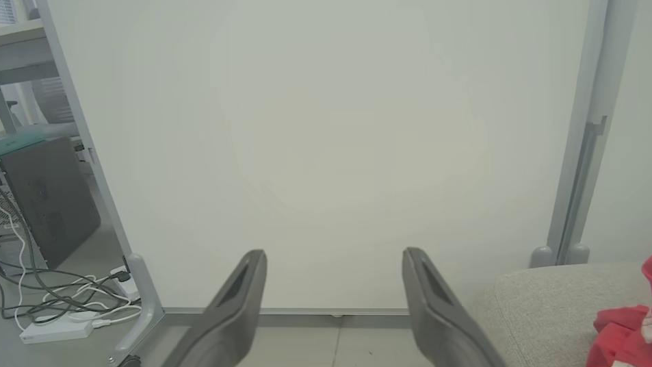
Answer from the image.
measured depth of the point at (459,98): 0.625 metres
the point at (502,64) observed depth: 0.601 metres
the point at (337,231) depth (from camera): 0.735 metres
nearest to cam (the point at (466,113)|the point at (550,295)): The point at (550,295)
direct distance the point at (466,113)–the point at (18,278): 1.648 metres
